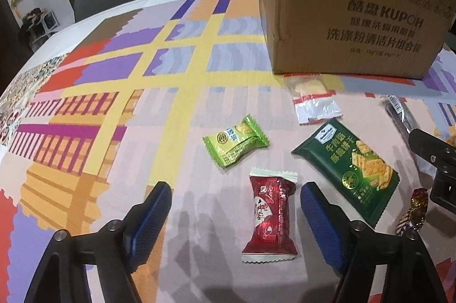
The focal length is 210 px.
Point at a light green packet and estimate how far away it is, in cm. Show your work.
Pixel: (236, 144)
Opposite edges: (210, 155), (261, 129)
Apparent size = sqrt((261 - 210)^2 + (155 - 129)^2) = 57 px
True size: about 4.7 cm
Distance from the camera = focal length * true size / apparent size = 210 * 4.7 / 57 = 17.3 cm
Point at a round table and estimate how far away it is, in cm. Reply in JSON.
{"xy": [103, 90], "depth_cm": 24.1}
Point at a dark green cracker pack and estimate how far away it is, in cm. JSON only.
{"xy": [348, 171], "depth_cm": 13.6}
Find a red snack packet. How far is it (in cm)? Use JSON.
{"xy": [271, 221], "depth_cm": 11.6}
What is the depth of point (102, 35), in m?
0.382
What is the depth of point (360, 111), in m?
0.179
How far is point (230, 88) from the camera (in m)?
0.212
